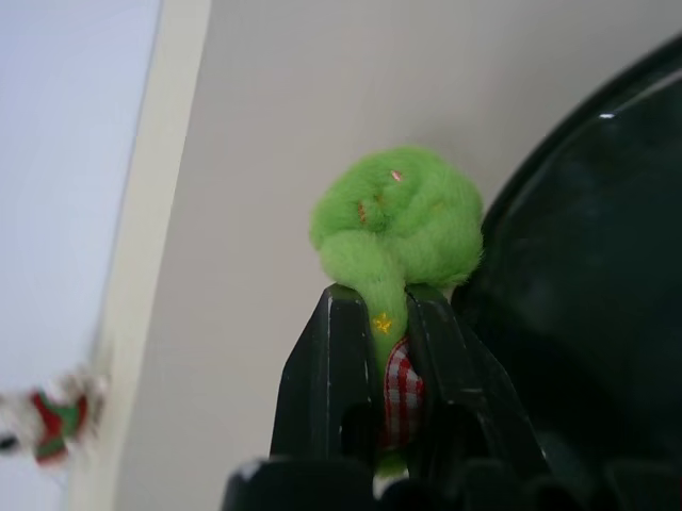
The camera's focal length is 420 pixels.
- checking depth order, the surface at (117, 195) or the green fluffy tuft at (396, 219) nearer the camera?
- The green fluffy tuft at (396, 219)
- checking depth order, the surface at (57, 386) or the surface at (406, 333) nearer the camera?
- The surface at (406, 333)
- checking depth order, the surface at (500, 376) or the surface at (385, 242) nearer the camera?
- The surface at (500, 376)
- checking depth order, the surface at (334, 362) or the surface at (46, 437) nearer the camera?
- The surface at (334, 362)
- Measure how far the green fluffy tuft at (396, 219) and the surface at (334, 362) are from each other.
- About 47 millimeters
